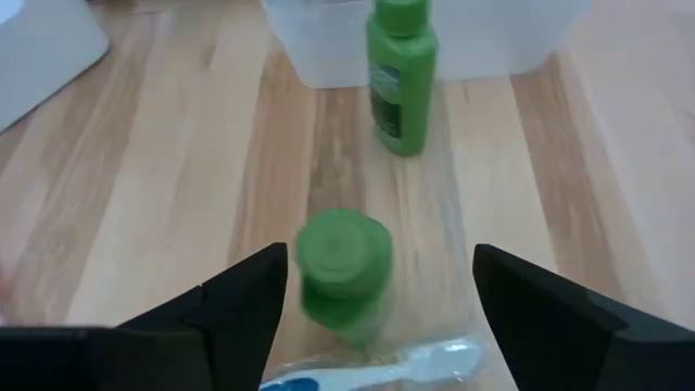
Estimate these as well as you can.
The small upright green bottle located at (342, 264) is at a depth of 3.6 inches.
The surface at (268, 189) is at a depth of 8.6 inches.
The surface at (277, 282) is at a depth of 3.7 inches.
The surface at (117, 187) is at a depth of 9.1 inches.
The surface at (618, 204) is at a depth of 7.4 inches.
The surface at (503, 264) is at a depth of 3.4 inches.
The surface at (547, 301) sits 2.8 inches from the camera.
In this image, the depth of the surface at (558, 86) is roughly 9.0 inches.
